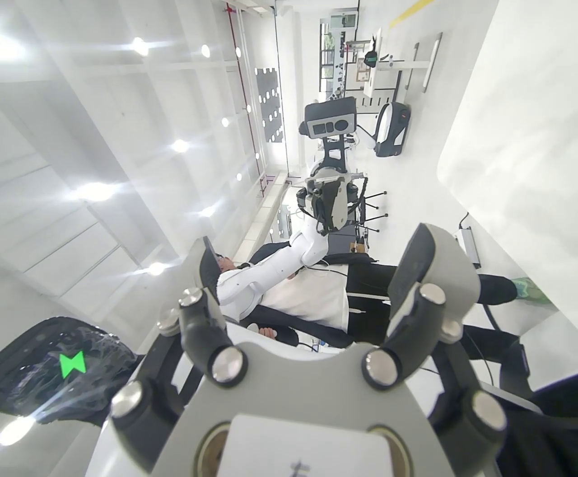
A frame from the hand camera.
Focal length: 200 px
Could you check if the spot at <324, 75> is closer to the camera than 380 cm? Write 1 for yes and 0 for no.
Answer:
0
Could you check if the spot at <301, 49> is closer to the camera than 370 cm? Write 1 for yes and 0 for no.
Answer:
0
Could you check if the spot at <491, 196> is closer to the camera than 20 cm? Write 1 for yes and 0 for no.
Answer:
0
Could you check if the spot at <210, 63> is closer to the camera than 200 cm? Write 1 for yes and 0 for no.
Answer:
0
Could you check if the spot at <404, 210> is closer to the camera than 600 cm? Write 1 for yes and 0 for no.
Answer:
1
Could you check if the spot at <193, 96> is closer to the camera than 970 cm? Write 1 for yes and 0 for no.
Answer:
1
